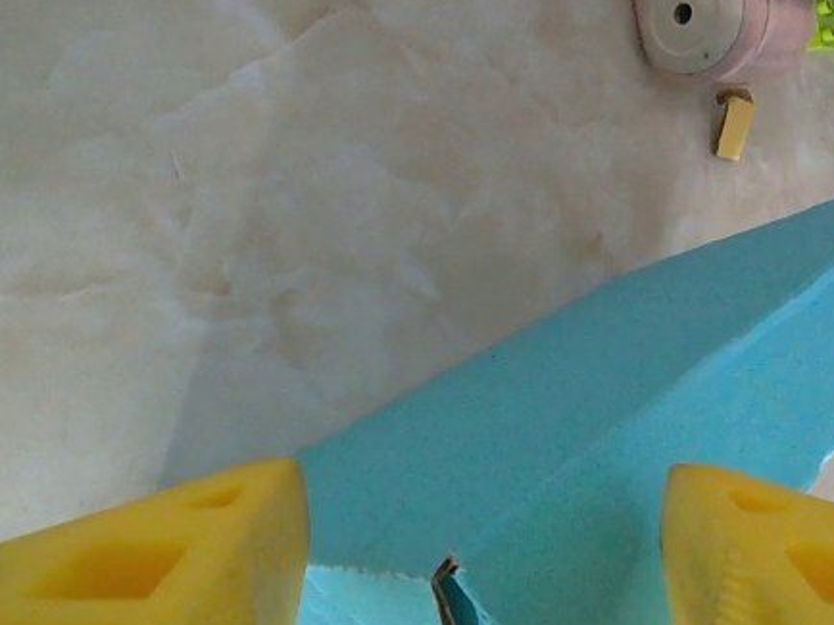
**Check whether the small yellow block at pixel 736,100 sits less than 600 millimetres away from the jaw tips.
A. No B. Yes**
B

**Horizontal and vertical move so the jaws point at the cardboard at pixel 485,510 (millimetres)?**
Left by 0 millimetres, then down by 3 millimetres

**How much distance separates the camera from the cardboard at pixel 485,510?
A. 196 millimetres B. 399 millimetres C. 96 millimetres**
C

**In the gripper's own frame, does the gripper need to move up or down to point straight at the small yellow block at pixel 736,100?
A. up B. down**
B

